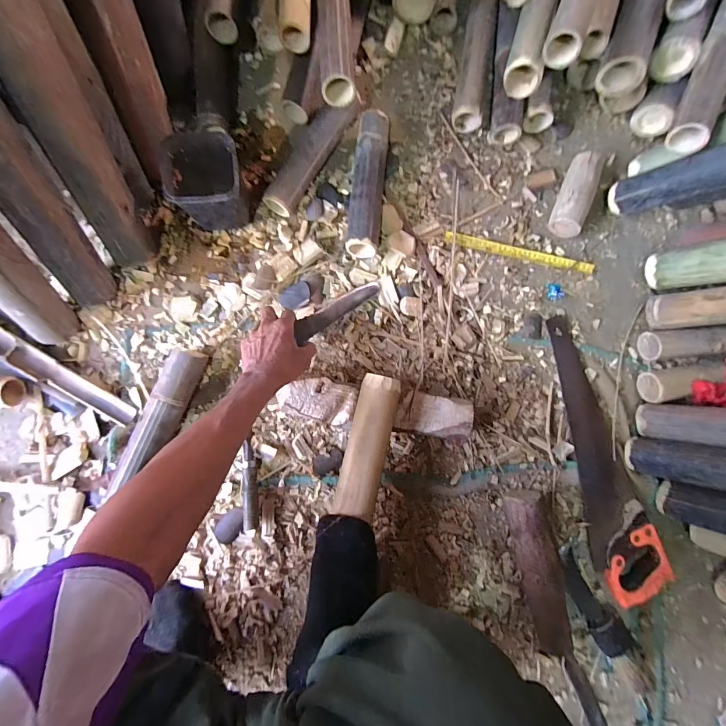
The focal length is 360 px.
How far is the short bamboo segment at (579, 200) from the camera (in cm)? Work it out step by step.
Edge pixels: (594, 151), (559, 239)
Actual size ≈ 18.2 cm
Size in the image = √((594 - 559)² + (239 - 151)²) = 95 px
Depth = focal length · actual size / size in the image = 360 · 18.2 / 95 = 69.0 cm
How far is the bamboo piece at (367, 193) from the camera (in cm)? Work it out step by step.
Edge pixels: (375, 109), (360, 259)
Actual size ≈ 27.8 cm
Size in the image = √((375 - 360)² + (259 - 109)²) = 151 px
Depth = focal length · actual size / size in the image = 360 · 27.8 / 151 = 66.3 cm
